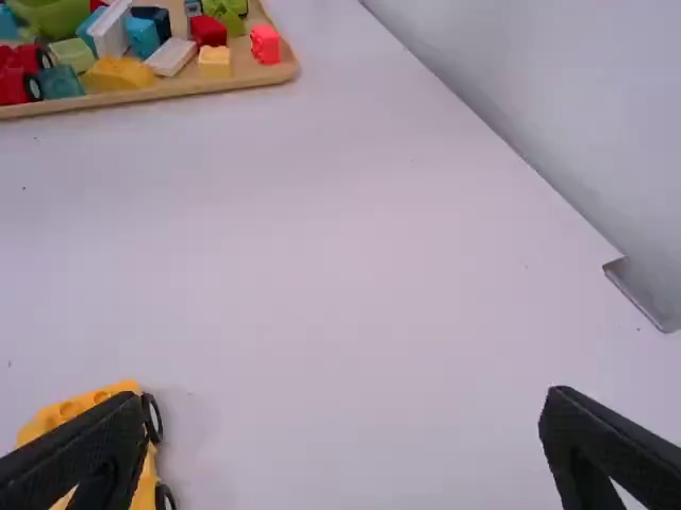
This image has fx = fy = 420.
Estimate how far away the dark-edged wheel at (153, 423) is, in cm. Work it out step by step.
Actual size ≈ 2.6 cm
Edge pixels: (149, 393), (156, 443)
Apparent size = √((156 − 149)² + (443 − 393)²) = 50 px
Distance = focal length × actual size ÷ apparent size = 420 × 2.6 ÷ 50 = 21.8 cm
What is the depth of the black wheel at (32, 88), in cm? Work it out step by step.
Actual size ≈ 2.5 cm
Edge pixels: (29, 74), (36, 101)
Apparent size = √((36 − 29)² + (101 − 74)²) = 28 px
Distance = focal length × actual size ÷ apparent size = 420 × 2.5 ÷ 28 = 37.5 cm
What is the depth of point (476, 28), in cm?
46.4
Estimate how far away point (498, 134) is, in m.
0.467
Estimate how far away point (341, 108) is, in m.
0.444
